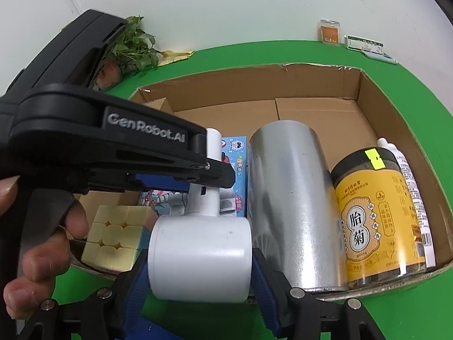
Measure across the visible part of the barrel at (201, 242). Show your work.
True size: about 5.6 cm
Edges: (150, 240), (251, 245)
Apparent size = sqrt((251 - 150)^2 + (245 - 240)^2) = 101 px
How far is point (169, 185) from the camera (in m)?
0.150
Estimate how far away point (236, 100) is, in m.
0.326
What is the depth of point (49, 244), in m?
0.091
